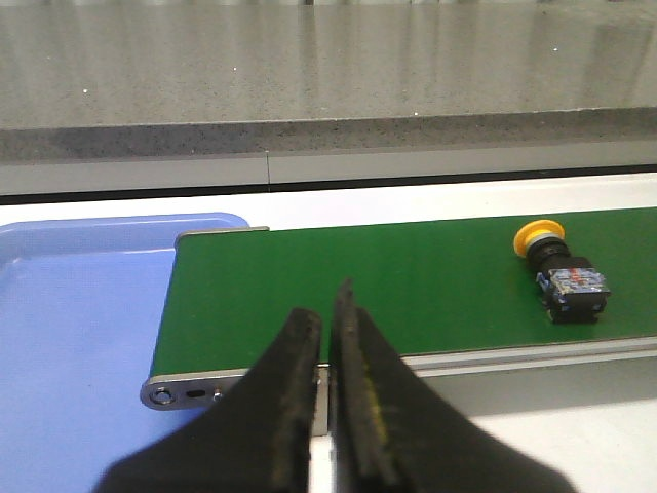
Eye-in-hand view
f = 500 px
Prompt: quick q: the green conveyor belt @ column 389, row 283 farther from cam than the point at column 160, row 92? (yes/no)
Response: No

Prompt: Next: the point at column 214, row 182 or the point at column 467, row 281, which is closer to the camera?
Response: The point at column 467, row 281

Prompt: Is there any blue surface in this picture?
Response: Yes, on the left side.

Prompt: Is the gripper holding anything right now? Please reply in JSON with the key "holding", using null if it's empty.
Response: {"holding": null}

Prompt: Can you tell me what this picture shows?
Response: A blurry gripper is in front of a flat green surface with metal edging, with a black and yellow object resting on the right and a blue surface on the left.

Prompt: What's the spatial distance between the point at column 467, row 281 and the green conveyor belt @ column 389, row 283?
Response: 6.0 cm

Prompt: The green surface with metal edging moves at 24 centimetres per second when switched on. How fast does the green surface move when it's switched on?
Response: It moves at 24 centimetres per second.

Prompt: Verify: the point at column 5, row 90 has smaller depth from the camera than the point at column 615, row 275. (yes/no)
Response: No

